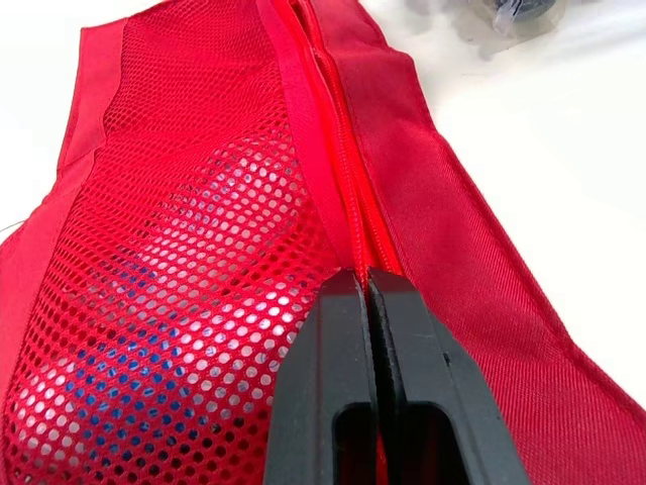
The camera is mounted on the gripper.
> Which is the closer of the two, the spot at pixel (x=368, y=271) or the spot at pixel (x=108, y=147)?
The spot at pixel (x=368, y=271).
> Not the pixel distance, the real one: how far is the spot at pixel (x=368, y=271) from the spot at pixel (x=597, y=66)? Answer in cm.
13.4 cm.
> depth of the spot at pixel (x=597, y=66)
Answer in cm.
15.1 cm.
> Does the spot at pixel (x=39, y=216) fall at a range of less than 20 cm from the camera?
Yes.
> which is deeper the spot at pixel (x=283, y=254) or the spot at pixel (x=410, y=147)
The spot at pixel (x=410, y=147).
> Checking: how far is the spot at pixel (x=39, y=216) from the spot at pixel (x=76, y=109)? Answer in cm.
8.0 cm.
